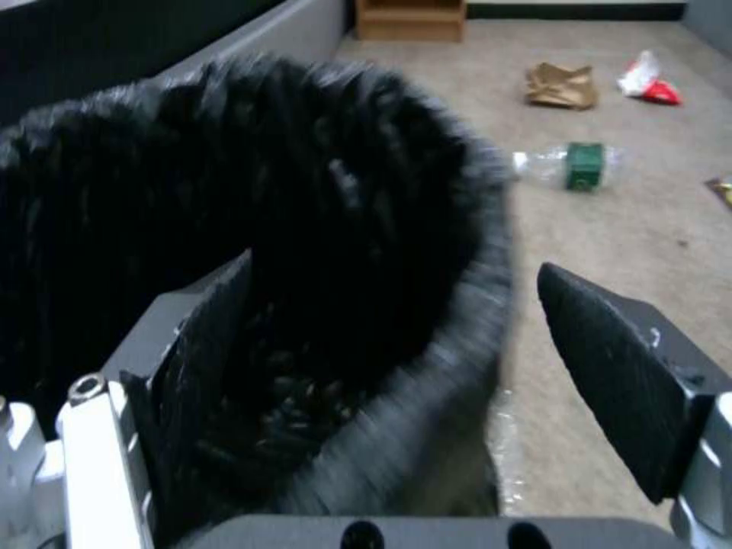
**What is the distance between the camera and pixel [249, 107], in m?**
~0.255 meters

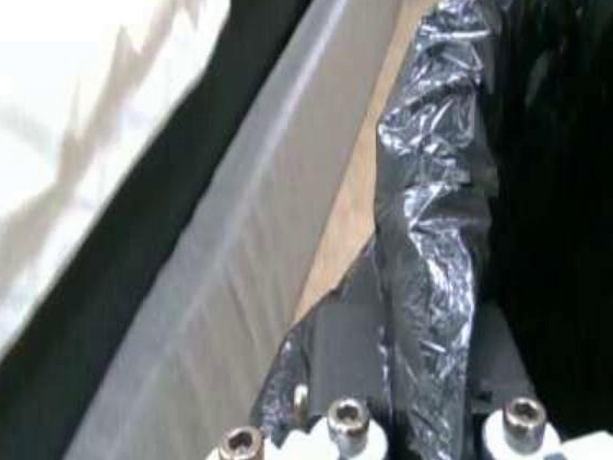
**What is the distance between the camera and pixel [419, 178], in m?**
~0.115 meters

